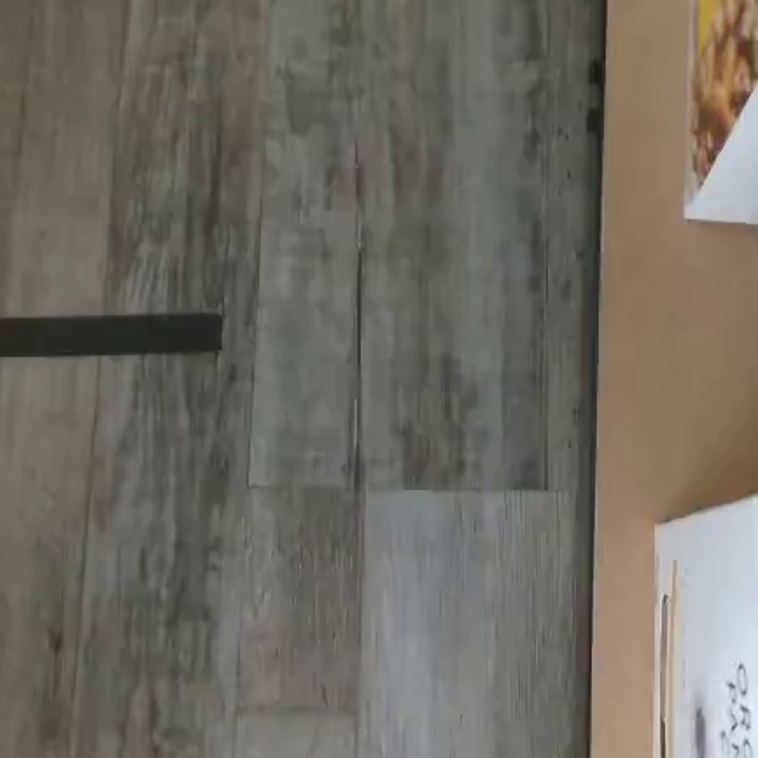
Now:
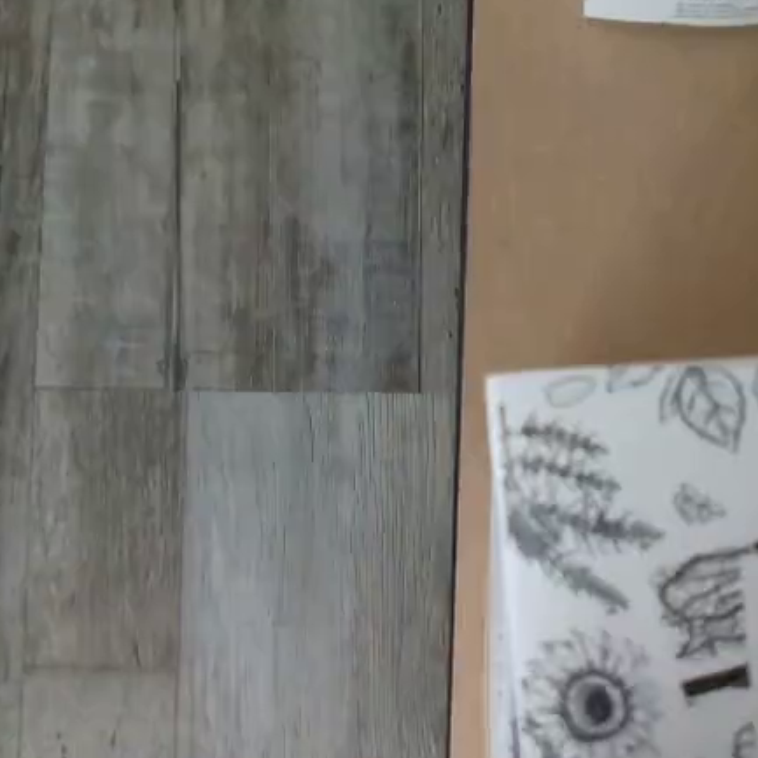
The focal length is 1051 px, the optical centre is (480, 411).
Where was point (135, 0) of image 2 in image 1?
[326, 189]
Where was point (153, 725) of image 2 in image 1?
[338, 756]
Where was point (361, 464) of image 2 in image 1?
[500, 548]
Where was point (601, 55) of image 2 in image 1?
[698, 245]
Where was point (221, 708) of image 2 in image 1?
[391, 743]
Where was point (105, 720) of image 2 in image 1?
[300, 752]
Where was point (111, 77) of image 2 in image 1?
[308, 247]
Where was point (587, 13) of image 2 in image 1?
[687, 215]
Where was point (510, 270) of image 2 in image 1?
[632, 403]
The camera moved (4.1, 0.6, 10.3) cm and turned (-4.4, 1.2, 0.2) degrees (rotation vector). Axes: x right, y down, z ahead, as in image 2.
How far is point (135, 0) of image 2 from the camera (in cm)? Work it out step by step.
In image 1: (326, 189)
Lens distortion: small
With the camera's turn undone = (326, 189) rotated by (4.4, -1.2, -0.2) degrees = (299, 103)
Disparity in x = 299 - 135 = 164 px
Pixels from centre = 299 - 480 = -181 px
Depth = (focal length * move right - pixels from centre * move ahead) / disparity = (1051 * 4.1 - (-181) * 10.3) / 164 = (4309.1 - (-1864.3)) / 164 = 6173.4 / 164 = 37.6 cm
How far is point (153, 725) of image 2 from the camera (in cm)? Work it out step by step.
In image 1: (338, 756)
Lens distortion: small
With the camera's turn undone = (338, 756) rotated by (4.4, -1.2, -0.2) degrees = (320, 670)
Disparity in x = 320 - 153 = 167 px
Pixels from centre = 320 - 480 = -160 px
Depth = (focal length * move right - pixels from centre * move ahead) / disparity = (1051 * 4.1 - (-160) * 10.3) / 167 = (4309.1 - (-1648)) / 167 = 5957.1 / 167 = 35.7 cm
